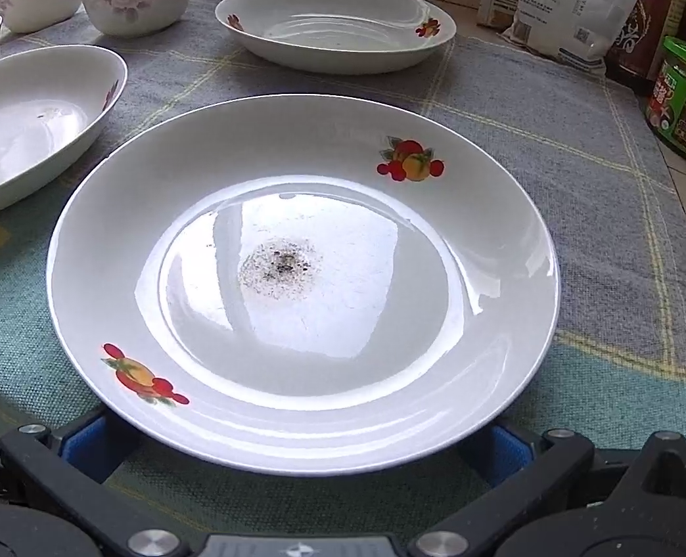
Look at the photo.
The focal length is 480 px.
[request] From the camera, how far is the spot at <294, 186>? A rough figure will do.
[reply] That's 9 inches.
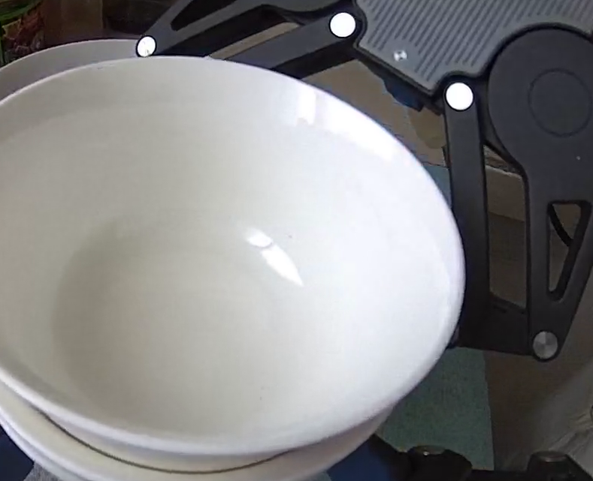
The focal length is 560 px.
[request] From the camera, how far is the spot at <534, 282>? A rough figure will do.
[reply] That's 6 inches.
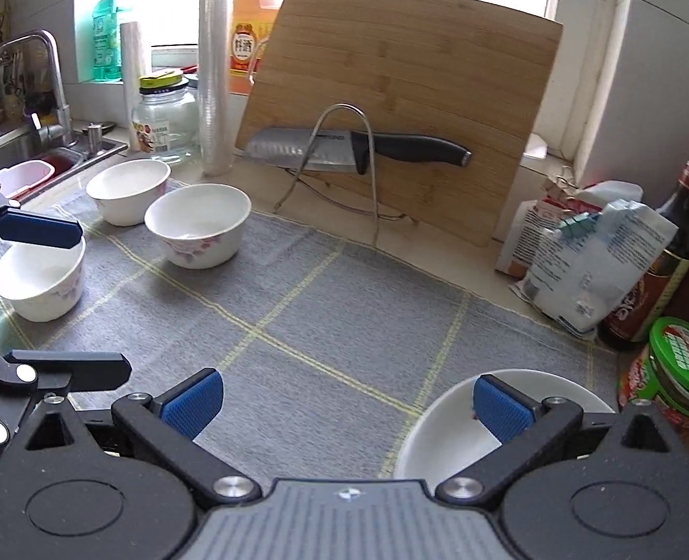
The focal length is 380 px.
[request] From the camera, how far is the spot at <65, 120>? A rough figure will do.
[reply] That's 25 inches.
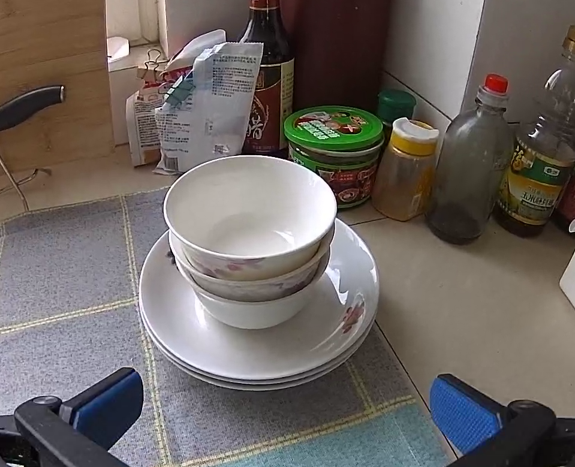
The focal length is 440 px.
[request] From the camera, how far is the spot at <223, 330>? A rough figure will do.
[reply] That's 12 inches.
